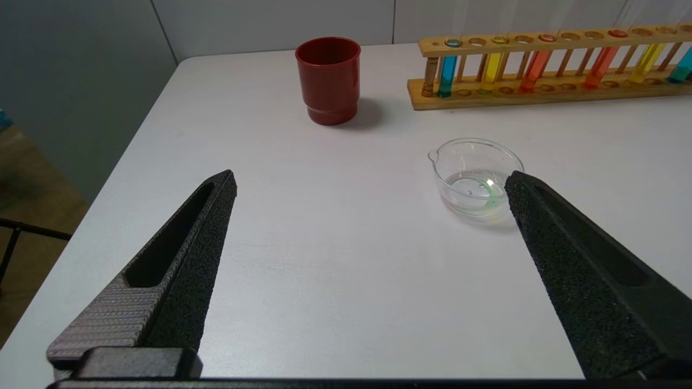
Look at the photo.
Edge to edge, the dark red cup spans 0.073 m.
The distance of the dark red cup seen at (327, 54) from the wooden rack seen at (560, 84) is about 0.334 m.
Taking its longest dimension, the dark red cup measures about 0.115 m.
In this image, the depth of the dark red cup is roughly 0.471 m.
